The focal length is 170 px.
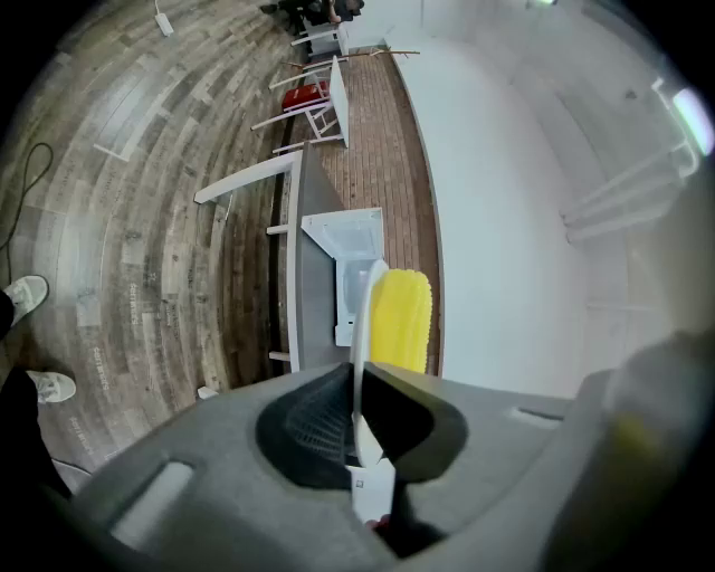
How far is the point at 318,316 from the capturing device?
0.642 m

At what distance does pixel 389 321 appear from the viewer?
13.3cm

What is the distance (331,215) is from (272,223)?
49.39 inches

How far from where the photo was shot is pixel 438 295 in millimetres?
1216

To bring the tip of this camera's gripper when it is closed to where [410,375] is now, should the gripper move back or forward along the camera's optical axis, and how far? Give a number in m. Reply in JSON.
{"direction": "back", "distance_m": 0.026}

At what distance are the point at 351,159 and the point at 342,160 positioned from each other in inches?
3.35

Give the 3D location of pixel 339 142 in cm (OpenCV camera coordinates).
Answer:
(-18.4, -141.6, 138.2)

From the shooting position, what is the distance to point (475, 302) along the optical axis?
1052mm

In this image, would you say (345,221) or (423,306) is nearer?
(423,306)

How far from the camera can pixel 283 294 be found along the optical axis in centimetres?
140.0

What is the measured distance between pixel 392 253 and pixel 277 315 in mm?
1117

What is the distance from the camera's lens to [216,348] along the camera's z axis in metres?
0.848

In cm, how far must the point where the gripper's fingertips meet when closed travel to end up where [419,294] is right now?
7.2

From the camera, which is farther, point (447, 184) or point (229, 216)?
point (447, 184)

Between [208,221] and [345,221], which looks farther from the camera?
[208,221]

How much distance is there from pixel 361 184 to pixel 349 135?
64.6 centimetres

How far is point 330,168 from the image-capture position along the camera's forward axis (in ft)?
4.537

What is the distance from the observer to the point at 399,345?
0.131m

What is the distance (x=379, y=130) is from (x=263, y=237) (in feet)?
5.040

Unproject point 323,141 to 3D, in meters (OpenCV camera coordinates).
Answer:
(-0.326, -1.372, 1.312)

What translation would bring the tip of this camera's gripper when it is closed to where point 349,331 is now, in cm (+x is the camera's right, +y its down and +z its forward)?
(-4.9, 17.3, 68.3)

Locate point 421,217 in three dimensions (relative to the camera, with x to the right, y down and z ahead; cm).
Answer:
(51.5, -54.0, 125.4)

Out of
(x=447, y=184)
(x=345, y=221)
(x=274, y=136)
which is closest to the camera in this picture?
(x=345, y=221)

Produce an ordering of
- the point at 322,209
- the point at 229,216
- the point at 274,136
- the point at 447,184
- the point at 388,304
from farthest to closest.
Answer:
the point at 274,136 > the point at 447,184 > the point at 229,216 > the point at 322,209 > the point at 388,304

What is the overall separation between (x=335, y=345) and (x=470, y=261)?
3.479 feet

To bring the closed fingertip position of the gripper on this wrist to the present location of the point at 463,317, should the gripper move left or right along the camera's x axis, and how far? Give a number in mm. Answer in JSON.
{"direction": "right", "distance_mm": 735}

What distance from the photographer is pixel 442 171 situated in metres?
1.110
